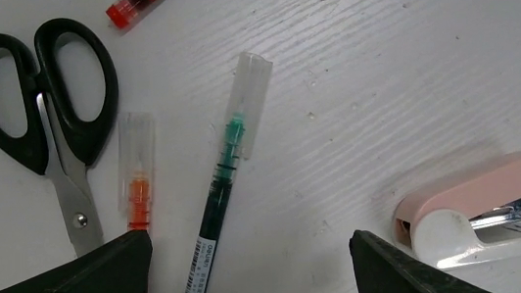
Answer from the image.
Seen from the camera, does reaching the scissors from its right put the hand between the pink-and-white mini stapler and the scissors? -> Yes
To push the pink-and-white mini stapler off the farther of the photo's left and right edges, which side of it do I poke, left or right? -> Right
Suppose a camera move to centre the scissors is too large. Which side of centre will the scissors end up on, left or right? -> Right
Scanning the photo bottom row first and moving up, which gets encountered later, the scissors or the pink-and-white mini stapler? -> The scissors
